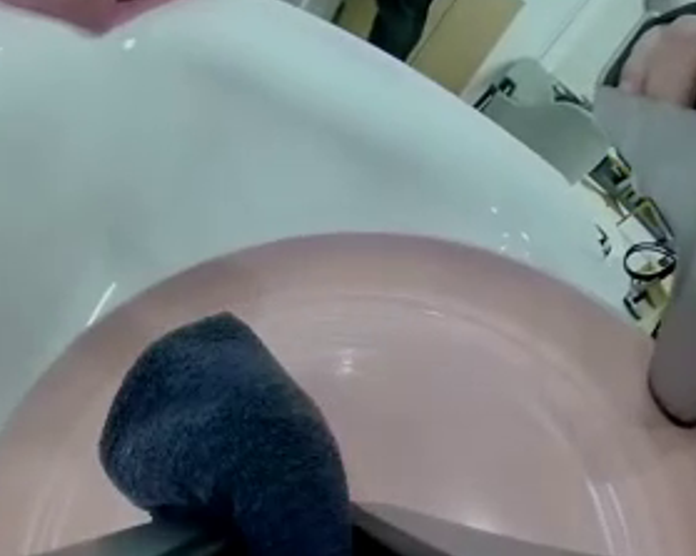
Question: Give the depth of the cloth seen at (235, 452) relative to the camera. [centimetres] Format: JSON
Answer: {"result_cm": 8.8}

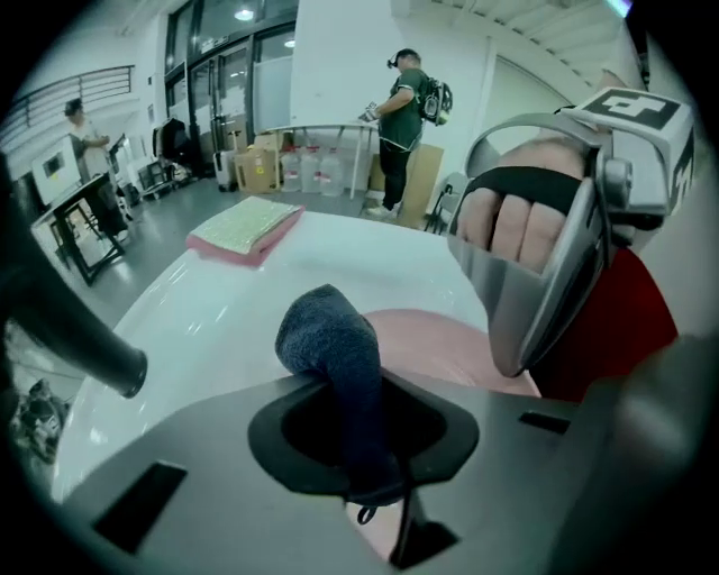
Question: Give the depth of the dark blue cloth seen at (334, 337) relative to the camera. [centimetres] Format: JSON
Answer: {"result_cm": 9.7}

